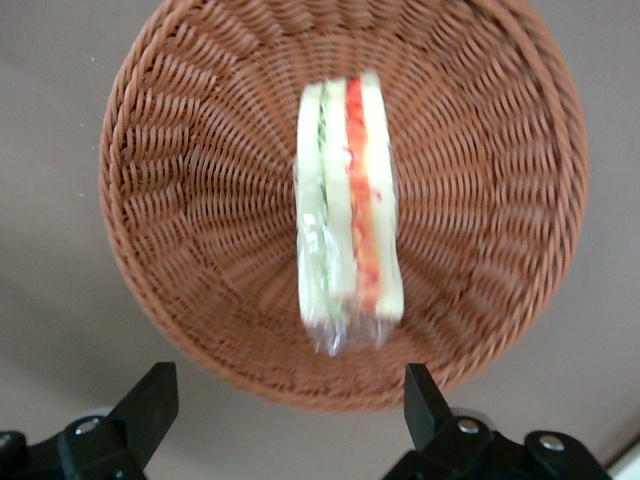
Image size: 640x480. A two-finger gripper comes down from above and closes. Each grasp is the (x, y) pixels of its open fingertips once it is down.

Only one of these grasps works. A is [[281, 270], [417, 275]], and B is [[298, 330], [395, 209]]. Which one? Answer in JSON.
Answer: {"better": "A", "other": "slips"}

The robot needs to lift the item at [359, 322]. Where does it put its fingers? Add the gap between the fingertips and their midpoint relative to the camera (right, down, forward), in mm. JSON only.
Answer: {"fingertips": [[280, 233], [416, 220]], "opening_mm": 70, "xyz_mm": [13, -9, 199]}

